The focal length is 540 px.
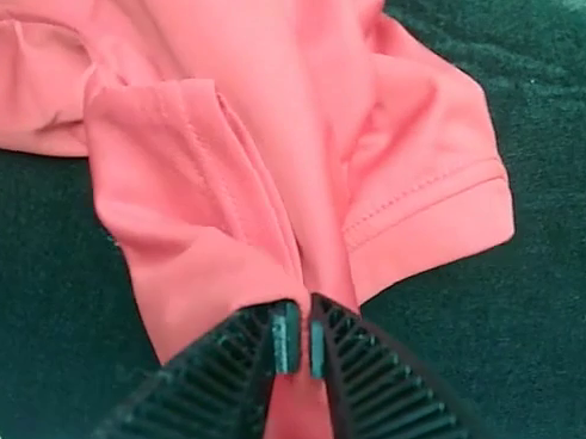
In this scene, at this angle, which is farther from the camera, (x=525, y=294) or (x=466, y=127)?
(x=525, y=294)

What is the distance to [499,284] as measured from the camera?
22.1 centimetres

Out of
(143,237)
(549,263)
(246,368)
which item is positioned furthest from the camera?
(549,263)

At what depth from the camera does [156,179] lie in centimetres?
15.0

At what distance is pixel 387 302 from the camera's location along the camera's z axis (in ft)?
0.754

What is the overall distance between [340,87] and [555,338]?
0.148m

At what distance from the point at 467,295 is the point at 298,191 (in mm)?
113

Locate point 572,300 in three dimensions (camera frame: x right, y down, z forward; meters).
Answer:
(0.115, 0.033, 0.220)

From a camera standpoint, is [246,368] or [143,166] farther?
[143,166]

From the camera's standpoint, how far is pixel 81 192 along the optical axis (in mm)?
228

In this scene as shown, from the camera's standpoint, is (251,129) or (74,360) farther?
(74,360)

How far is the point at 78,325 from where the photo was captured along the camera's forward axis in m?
0.254

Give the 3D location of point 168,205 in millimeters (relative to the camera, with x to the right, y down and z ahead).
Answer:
(-34, -4, 149)

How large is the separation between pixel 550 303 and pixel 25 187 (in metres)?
0.222

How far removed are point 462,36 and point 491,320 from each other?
0.117 m

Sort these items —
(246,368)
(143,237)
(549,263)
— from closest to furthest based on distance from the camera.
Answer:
(246,368), (143,237), (549,263)

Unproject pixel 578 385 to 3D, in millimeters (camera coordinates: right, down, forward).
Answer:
(126, 73, 235)

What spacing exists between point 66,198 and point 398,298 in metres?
0.145

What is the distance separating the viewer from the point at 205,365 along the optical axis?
0.102 meters

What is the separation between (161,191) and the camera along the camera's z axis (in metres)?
0.149

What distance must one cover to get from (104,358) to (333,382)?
0.188m

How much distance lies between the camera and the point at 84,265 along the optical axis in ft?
0.791

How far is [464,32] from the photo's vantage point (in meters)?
0.187
